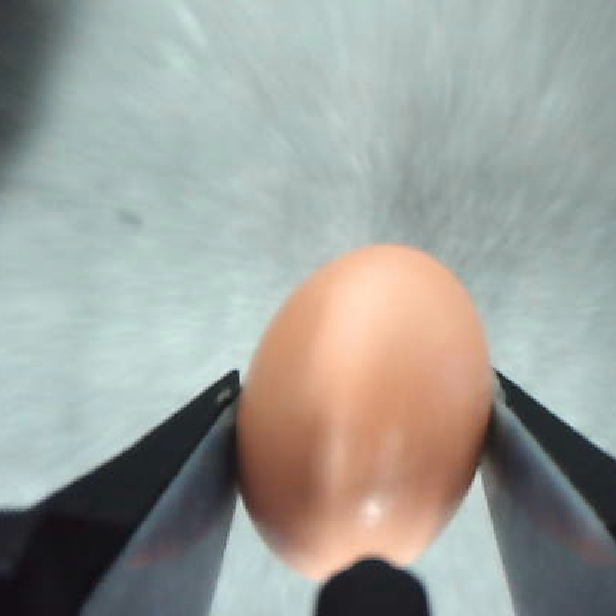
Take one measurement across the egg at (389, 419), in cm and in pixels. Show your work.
Real span ≈ 4.0 cm
Edge pixels: (243, 383), (482, 443)
Apparent span = √((482 − 243)² + (443 − 383)²) = 246 px
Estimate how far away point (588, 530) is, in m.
0.082
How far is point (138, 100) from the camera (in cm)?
19.6
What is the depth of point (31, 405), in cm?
20.2
